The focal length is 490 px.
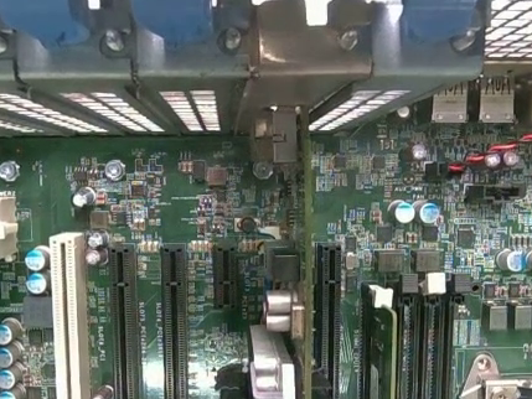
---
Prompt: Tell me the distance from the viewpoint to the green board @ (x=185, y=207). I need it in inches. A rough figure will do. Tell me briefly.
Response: It's 8 inches away.

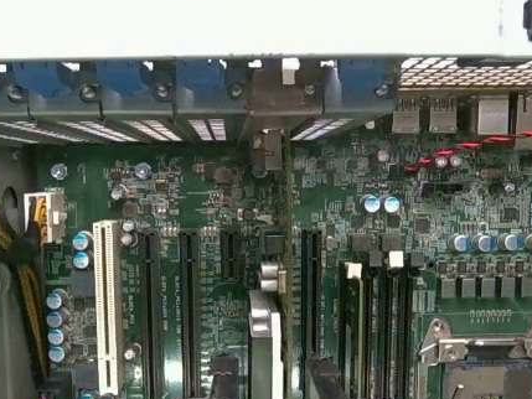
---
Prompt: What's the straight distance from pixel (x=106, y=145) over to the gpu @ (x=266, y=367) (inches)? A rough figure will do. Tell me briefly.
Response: Estimated: 5 inches.

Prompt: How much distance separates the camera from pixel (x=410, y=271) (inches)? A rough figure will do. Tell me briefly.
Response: Around 9 inches.

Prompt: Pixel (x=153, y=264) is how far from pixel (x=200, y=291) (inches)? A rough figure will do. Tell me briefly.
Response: 1 inch or so.

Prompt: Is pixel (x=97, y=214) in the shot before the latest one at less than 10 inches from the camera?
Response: Yes.

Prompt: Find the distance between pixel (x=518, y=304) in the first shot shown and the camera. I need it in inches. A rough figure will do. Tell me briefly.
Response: About 8 inches from the camera.

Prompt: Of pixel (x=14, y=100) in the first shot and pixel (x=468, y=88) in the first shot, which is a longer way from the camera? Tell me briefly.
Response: Probably pixel (x=468, y=88) in the first shot.

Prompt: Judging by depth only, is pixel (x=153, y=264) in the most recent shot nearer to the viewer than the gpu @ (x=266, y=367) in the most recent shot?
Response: No.

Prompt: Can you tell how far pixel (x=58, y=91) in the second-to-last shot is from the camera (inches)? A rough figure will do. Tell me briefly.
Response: It's about 4 inches away.

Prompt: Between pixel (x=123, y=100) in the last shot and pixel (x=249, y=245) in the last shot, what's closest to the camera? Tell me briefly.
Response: I'd say pixel (x=123, y=100) in the last shot.

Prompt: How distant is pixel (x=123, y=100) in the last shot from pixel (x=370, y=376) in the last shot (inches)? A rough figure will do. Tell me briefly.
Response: It comes to 8 inches.

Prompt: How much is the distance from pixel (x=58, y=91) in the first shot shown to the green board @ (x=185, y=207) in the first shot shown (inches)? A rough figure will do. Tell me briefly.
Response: I'd say 4 inches.

